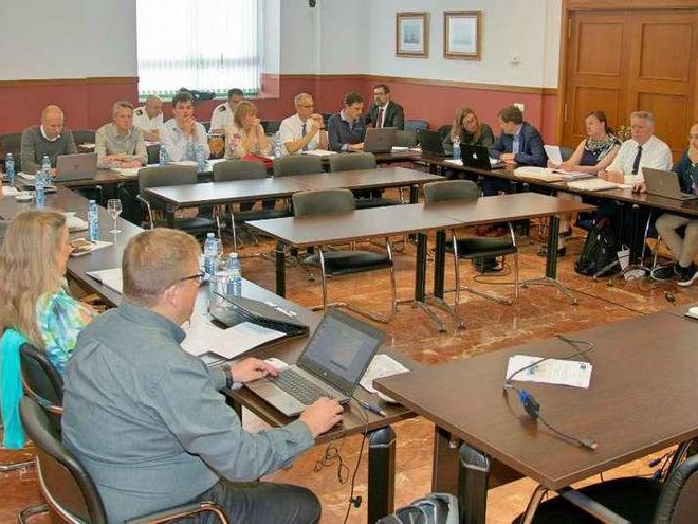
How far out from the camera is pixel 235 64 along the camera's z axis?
43.6 feet

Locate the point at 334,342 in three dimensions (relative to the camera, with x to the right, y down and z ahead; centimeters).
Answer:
(-5, 27, 333)

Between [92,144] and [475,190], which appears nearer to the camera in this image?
[475,190]

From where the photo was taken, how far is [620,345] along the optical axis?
3652mm

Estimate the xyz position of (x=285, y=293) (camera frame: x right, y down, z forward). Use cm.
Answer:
(-44, 22, 669)

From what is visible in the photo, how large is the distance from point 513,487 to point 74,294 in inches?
116

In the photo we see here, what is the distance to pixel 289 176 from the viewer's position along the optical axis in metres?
8.28

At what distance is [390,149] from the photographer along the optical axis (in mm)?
10027

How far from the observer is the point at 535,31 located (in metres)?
10.9

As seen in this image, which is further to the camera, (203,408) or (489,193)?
(489,193)

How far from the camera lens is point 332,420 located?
294cm

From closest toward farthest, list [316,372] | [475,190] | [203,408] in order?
[203,408] → [316,372] → [475,190]

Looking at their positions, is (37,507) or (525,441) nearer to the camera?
(525,441)

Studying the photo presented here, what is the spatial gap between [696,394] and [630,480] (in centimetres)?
36

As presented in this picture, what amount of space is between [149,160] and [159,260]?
6556 mm

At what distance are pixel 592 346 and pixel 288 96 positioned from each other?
33.5 feet

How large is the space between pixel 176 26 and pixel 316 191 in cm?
689

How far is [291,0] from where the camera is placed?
13049mm

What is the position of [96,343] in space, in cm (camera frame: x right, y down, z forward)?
(-68, 22, 266)

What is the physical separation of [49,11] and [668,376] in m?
9.29

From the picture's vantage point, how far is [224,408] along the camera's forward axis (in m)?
2.65

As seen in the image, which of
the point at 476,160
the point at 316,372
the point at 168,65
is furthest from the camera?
the point at 168,65

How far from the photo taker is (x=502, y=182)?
30.0ft
